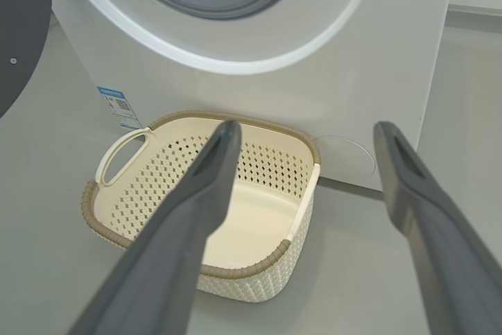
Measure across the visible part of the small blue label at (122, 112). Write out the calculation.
Physical size ≈ 8.7 cm
Opposite edges: (109, 89), (133, 129)
Size in pixels = √((133 − 109)² + (129 − 89)²) = 47 px
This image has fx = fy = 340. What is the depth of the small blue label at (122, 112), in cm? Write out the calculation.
Distance = focal length × physical size / size in pixels = 340 × 8.7 / 47 = 62.9 cm
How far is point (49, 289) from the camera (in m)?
0.478
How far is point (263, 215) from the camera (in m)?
0.535
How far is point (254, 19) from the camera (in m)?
0.421
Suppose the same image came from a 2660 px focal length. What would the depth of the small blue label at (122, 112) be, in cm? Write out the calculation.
Distance = focal length × physical size / size in pixels = 2660 × 8.7 / 47 = 492.4 cm
